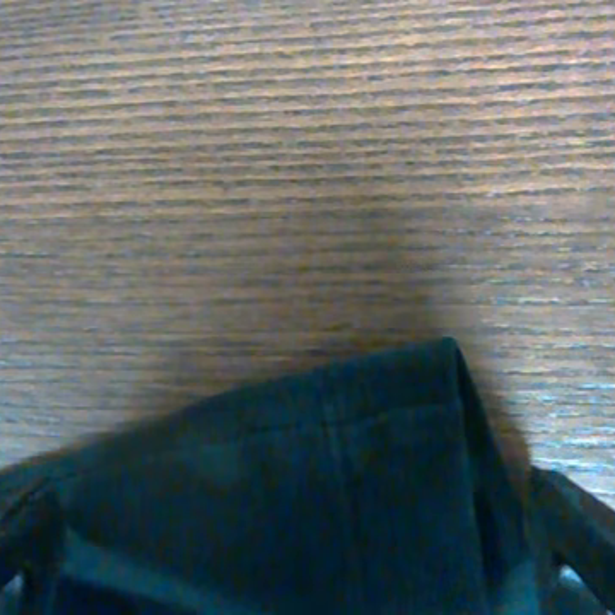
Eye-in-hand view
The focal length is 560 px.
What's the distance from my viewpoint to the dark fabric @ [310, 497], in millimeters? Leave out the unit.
101
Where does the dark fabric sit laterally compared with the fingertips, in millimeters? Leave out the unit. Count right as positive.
+7
